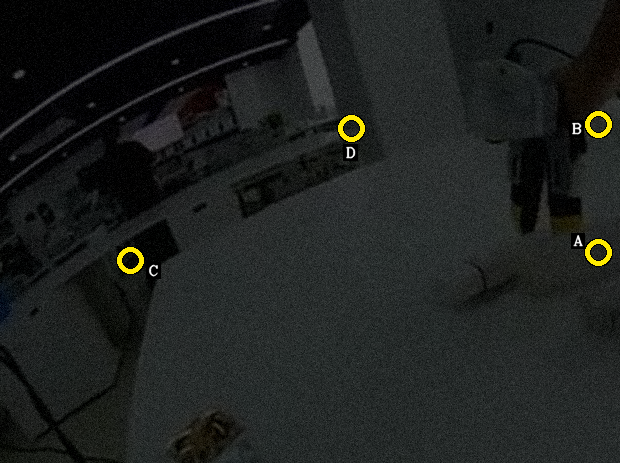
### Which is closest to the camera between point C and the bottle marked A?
the bottle marked A

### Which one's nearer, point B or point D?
point B

